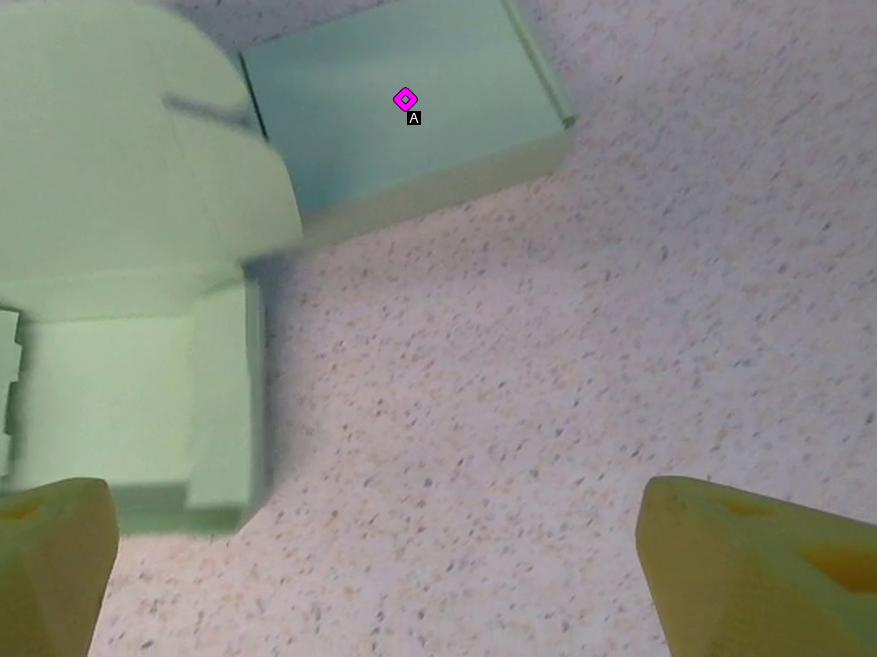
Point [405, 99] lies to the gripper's right.
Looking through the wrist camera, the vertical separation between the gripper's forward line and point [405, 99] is 1 centimeter up.
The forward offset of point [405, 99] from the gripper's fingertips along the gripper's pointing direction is 25 centimeters.
